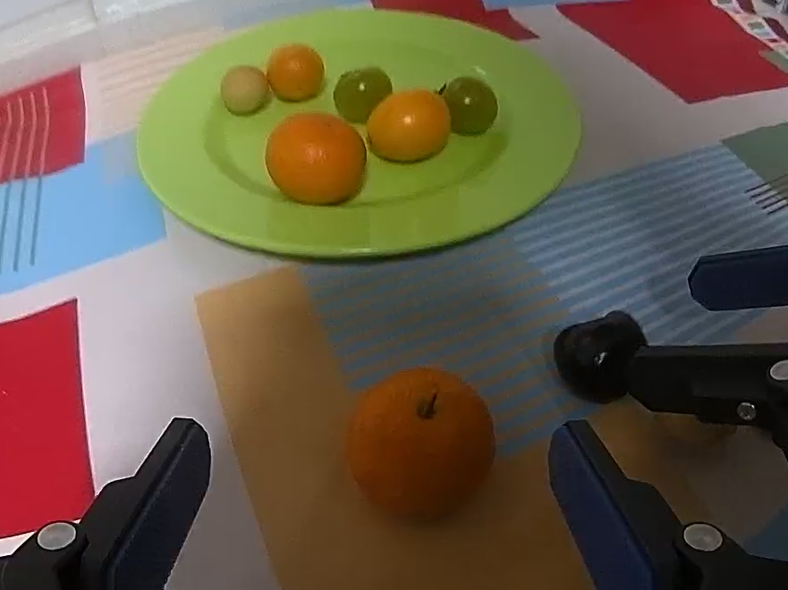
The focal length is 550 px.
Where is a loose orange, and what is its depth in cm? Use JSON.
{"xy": [419, 440], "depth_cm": 13.0}
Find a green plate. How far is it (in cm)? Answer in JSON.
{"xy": [359, 234], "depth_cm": 20.0}
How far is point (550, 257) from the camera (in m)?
0.212
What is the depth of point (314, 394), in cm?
17.5
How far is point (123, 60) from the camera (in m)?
0.309
